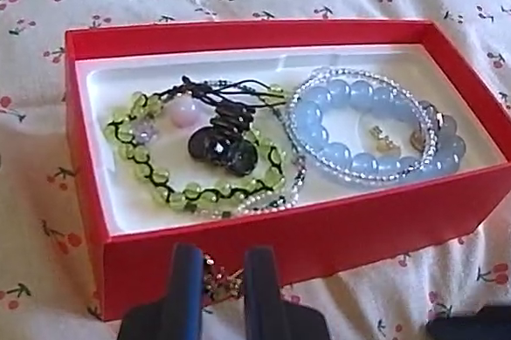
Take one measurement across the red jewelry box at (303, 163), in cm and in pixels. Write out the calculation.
Physical span ≈ 10.6 cm
Edge pixels: (275, 20), (326, 274)
Span in the image = √((326 − 275)² + (274 − 20)²) = 259 px
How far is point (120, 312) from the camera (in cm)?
17.4
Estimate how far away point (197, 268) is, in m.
0.109
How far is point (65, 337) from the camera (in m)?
0.164
